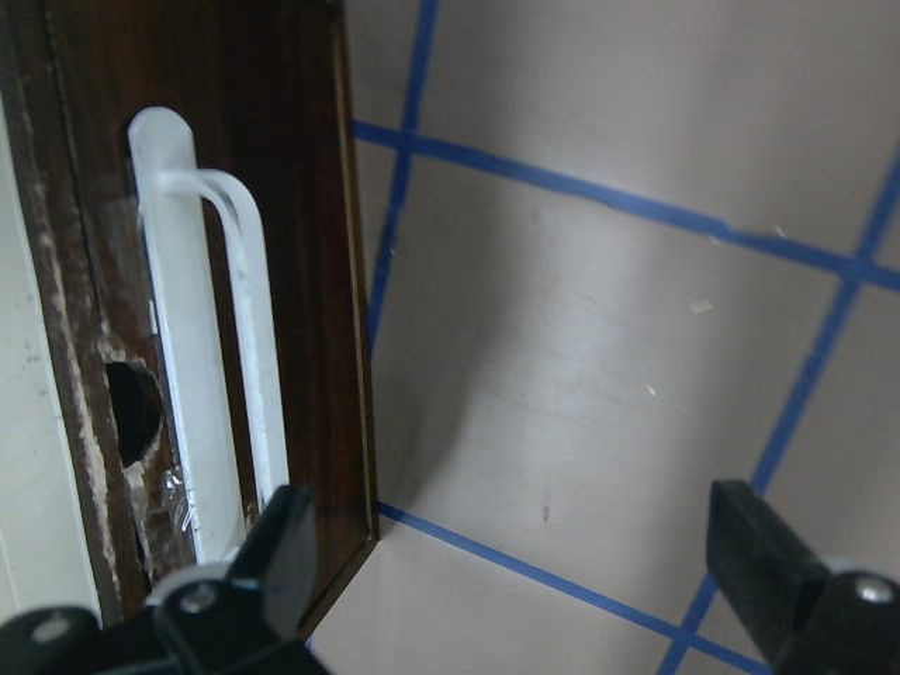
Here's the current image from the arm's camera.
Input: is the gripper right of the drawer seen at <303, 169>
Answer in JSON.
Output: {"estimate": true}
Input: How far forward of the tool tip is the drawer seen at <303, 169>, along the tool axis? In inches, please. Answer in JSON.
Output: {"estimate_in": 7.3}
